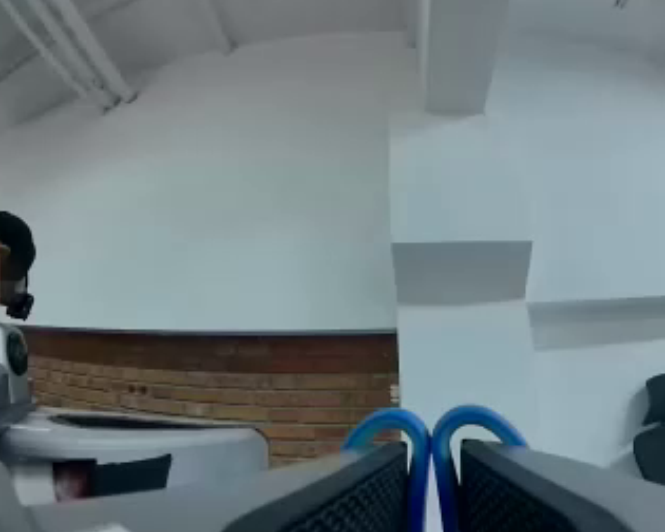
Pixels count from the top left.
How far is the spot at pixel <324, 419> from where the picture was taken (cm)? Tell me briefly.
Estimated at 105.6 centimeters.
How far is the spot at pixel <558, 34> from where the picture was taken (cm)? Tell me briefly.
Estimated at 130.5 centimeters.
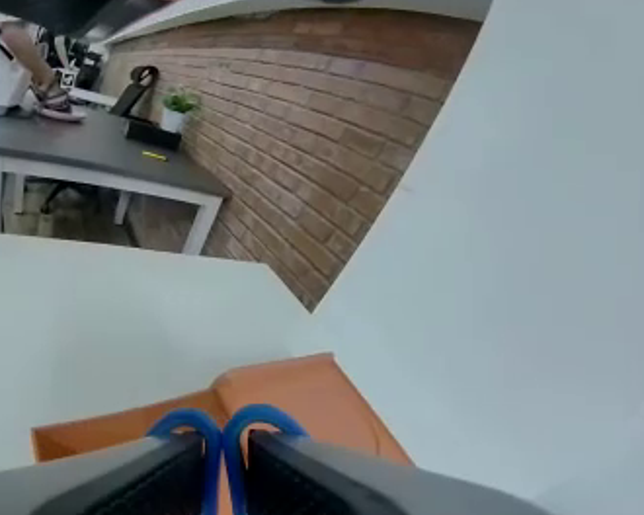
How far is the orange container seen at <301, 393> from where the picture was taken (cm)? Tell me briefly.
Estimated at 23.2 centimeters.
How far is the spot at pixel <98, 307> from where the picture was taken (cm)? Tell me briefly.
Estimated at 25.5 centimeters.
